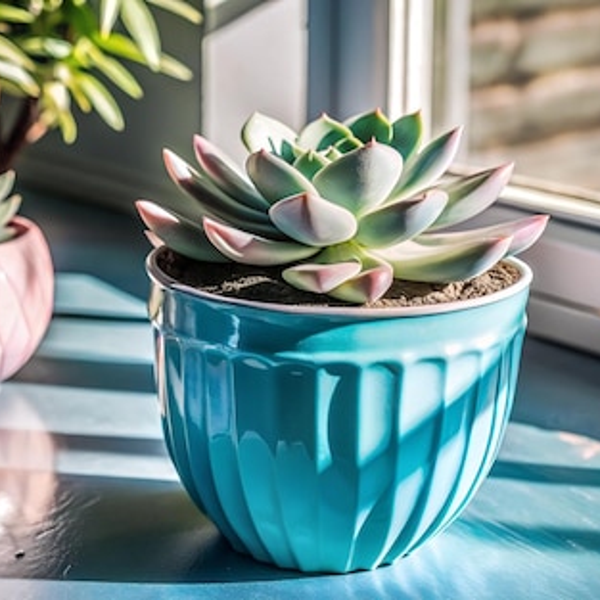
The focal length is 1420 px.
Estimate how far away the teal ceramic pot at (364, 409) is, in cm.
63.8
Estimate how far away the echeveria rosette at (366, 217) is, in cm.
63.5
